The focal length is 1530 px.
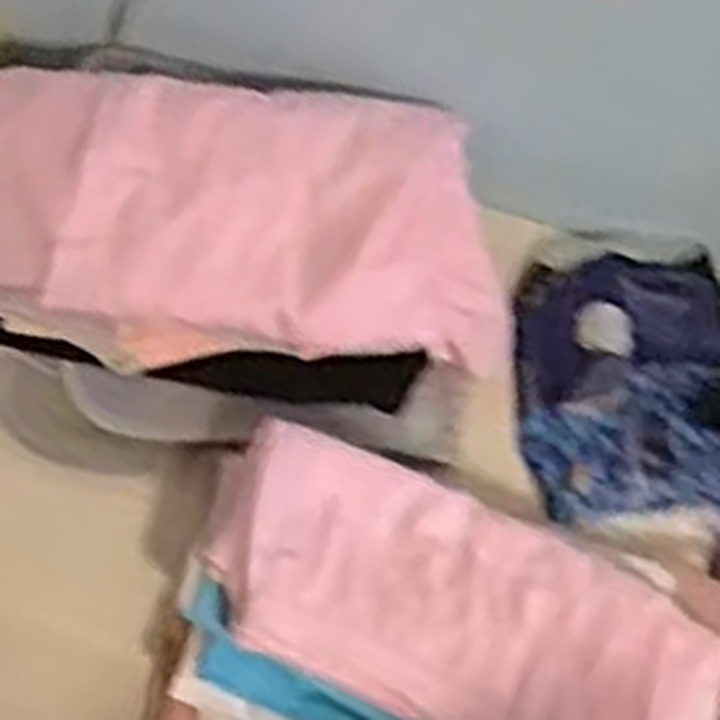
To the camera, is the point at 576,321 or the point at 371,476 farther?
the point at 576,321

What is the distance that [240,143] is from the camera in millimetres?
925

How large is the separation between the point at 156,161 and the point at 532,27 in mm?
317

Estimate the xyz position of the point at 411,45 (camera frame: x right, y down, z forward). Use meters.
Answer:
(0.036, -0.225, 1.105)

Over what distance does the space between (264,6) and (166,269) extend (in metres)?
0.263

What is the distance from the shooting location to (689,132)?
1.097 meters

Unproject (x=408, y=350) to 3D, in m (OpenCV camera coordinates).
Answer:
(0.029, -0.005, 0.925)

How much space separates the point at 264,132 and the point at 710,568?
387 millimetres

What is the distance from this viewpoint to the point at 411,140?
93.3cm

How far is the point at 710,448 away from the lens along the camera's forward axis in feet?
3.199

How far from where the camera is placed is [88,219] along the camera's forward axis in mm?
900

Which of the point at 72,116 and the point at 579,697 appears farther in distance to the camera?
the point at 72,116

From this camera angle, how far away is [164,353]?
930 mm

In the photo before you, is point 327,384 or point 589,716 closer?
point 589,716

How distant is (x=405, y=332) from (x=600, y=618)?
0.665 ft

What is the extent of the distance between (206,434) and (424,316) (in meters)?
0.152

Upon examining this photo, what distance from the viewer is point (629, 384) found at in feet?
3.253

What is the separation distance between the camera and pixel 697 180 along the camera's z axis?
43.56 inches

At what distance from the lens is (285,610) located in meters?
0.827

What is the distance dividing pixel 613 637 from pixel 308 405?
236 mm

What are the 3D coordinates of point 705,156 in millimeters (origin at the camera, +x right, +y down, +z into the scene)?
(243, -143, 1098)
